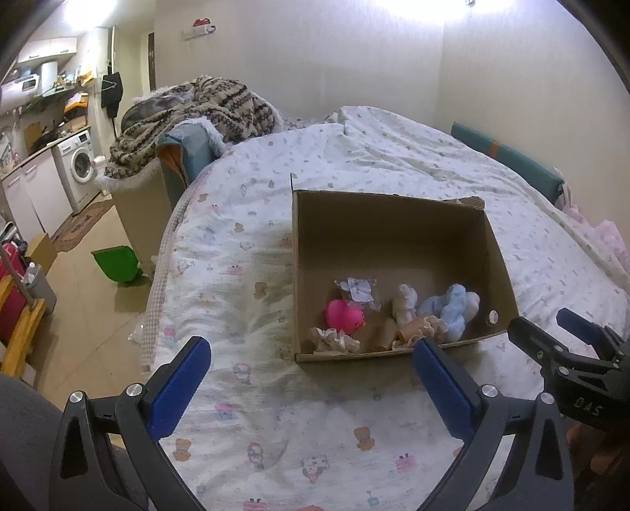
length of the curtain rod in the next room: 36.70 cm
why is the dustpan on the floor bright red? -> it's not red, it's green
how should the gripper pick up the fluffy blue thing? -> gently, with a soft squeeze
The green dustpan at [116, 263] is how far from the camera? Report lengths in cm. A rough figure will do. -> 84 centimetres
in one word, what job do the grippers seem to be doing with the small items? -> sorting
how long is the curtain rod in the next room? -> the curtain rod in the next room is 36.70 cm long.
